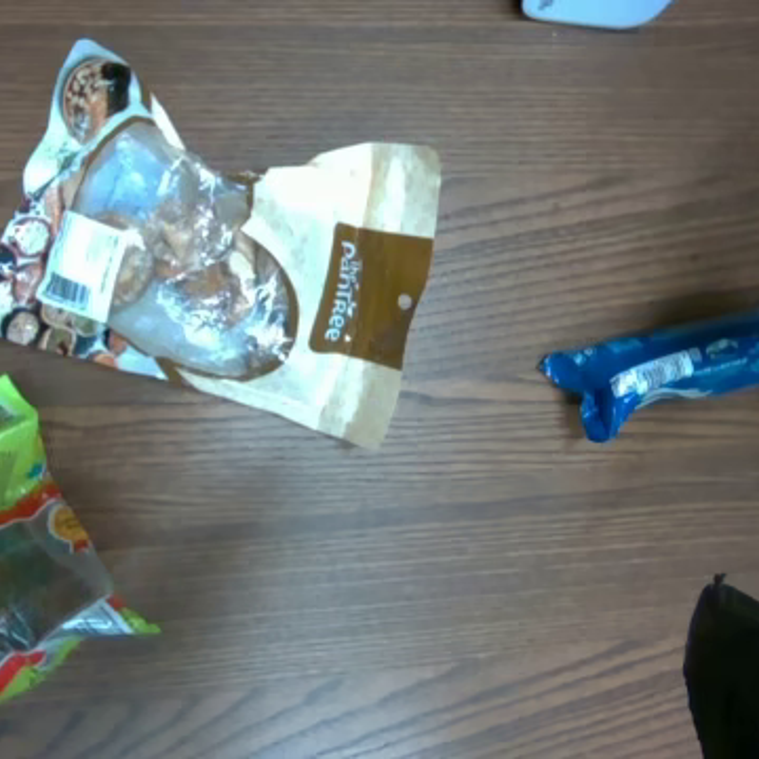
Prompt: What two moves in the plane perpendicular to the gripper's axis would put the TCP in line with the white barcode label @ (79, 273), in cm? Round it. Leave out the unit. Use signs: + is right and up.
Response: [-12, -3]

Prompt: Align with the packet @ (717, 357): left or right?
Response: right

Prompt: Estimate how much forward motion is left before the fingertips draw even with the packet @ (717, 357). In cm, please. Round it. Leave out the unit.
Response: 28

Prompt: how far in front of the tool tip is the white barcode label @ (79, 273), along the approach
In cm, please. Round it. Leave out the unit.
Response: 26

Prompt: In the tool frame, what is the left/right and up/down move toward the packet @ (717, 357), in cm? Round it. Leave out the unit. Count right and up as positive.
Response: [22, -8]

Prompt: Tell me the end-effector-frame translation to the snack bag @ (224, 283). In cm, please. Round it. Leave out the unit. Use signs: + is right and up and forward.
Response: [-5, -4, 27]

